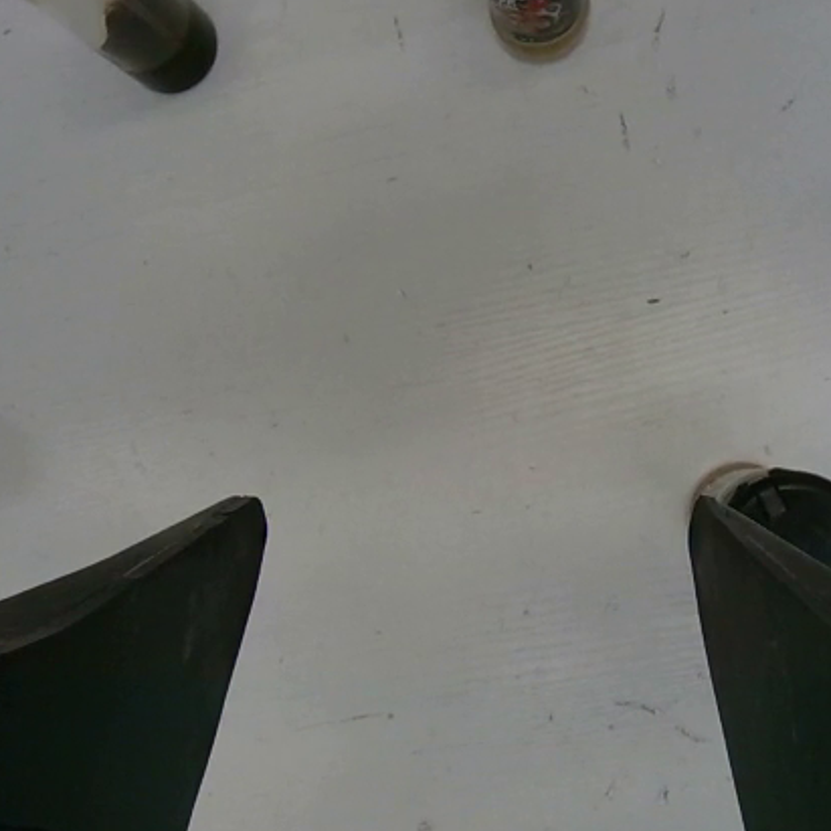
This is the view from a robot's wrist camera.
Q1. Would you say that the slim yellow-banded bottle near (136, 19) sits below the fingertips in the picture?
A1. No

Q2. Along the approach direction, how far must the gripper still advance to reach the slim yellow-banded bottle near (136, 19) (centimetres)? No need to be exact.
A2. 23 centimetres

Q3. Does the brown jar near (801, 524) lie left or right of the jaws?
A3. Right

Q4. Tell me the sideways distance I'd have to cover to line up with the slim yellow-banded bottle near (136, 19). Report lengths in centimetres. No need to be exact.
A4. 14 centimetres to the left

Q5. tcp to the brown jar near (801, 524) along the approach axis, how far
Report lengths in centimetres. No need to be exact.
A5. 3 centimetres

